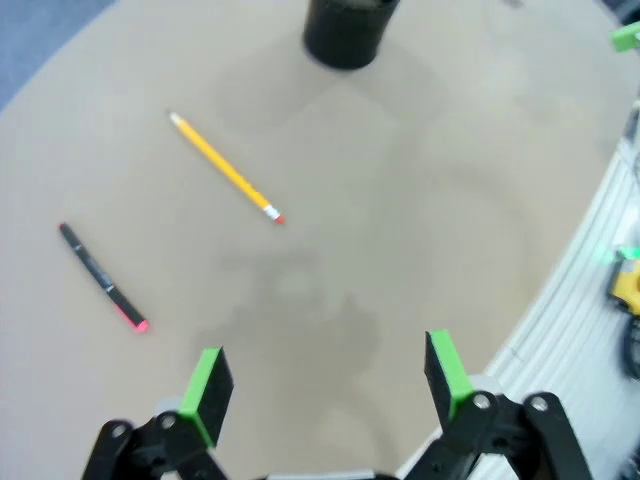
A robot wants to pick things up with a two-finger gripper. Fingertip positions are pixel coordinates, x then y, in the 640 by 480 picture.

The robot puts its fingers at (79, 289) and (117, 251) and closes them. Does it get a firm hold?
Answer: Yes

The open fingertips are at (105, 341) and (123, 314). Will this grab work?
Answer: No

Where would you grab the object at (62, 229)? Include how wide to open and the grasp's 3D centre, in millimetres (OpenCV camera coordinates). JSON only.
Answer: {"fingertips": [[90, 286], [111, 262]], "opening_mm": 32, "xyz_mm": [-204, 24, 293]}

